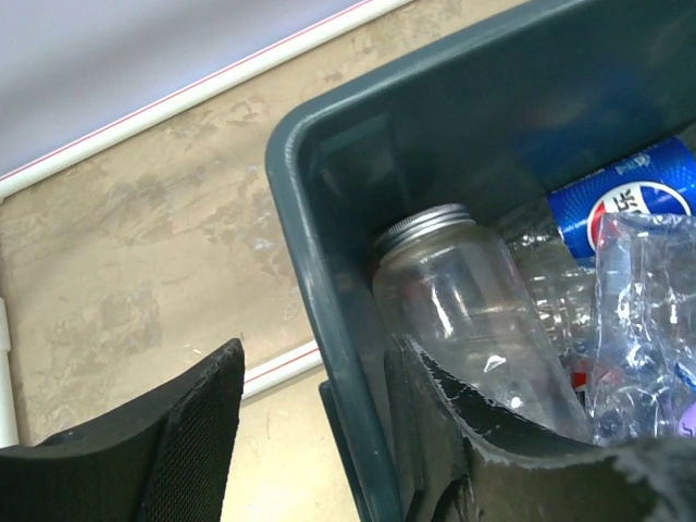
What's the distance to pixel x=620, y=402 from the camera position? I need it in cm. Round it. 22 cm from the camera.
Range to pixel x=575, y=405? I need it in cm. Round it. Depth: 22 cm.
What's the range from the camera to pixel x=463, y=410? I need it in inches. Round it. Somewhere near 3 in.
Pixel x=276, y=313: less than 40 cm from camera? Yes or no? no
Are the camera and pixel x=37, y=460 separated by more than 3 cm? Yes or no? yes
